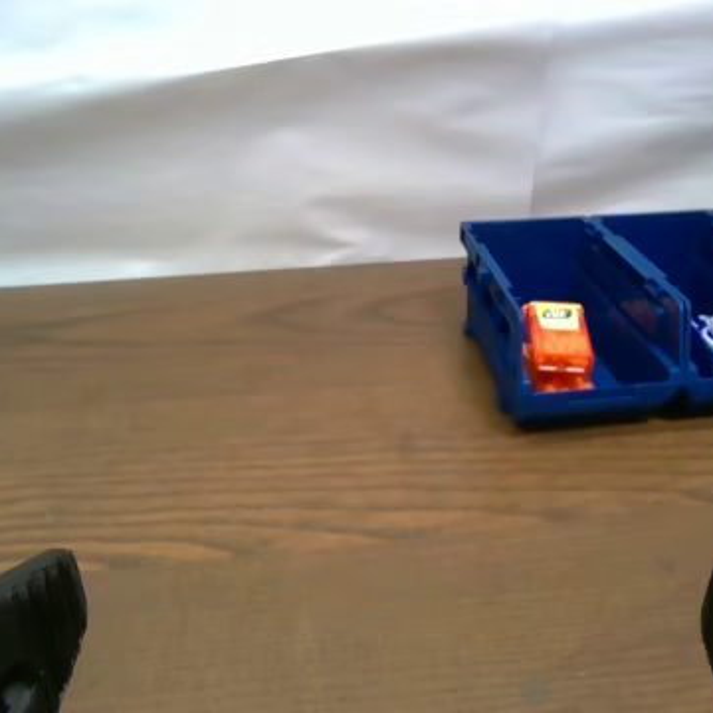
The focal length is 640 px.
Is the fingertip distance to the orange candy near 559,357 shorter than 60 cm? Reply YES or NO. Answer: YES
